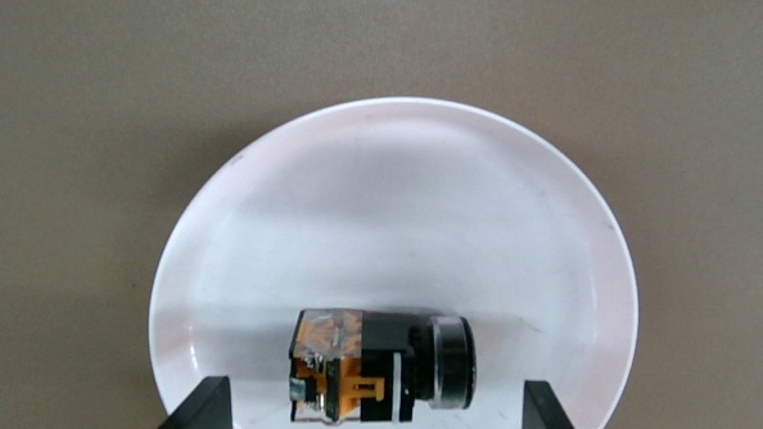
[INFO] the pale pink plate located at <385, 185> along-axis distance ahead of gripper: 3 centimeters
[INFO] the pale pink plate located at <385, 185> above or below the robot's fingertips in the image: above
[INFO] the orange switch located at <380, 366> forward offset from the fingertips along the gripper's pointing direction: 1 centimeter
